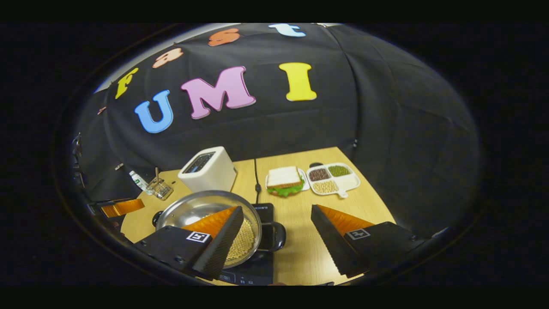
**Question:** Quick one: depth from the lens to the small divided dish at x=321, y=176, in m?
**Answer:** 0.406 m

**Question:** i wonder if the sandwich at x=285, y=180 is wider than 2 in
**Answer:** yes

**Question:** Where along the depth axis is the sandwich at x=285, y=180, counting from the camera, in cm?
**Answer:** 36.9 cm

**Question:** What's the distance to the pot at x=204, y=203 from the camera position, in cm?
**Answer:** 29.1 cm

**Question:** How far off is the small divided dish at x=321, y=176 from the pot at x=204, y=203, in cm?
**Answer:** 36.2 cm

